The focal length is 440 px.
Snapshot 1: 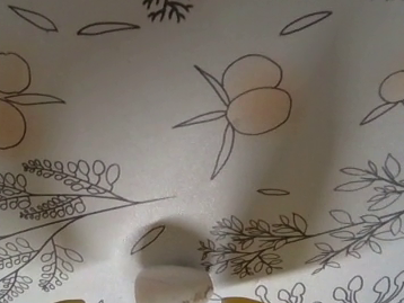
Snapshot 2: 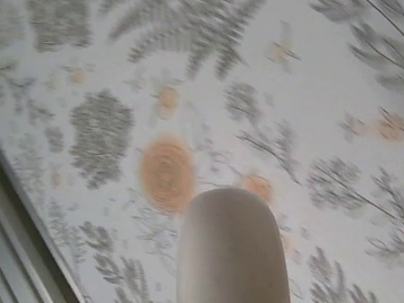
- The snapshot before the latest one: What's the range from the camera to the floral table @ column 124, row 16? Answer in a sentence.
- Relative to the camera, the floral table @ column 124, row 16 sits at a depth of 2.7 inches.
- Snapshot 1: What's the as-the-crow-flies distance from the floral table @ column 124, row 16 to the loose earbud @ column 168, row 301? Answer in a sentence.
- The floral table @ column 124, row 16 and the loose earbud @ column 168, row 301 are 2.1 inches apart.
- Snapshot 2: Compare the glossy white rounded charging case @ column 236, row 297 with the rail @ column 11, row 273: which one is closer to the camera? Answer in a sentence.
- Of the rail @ column 11, row 273 and the glossy white rounded charging case @ column 236, row 297, the one nearer the lens is the glossy white rounded charging case.
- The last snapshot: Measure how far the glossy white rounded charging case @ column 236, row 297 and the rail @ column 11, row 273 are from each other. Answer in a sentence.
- The direct distance between the glossy white rounded charging case @ column 236, row 297 and the rail @ column 11, row 273 works out to 13.0 inches.
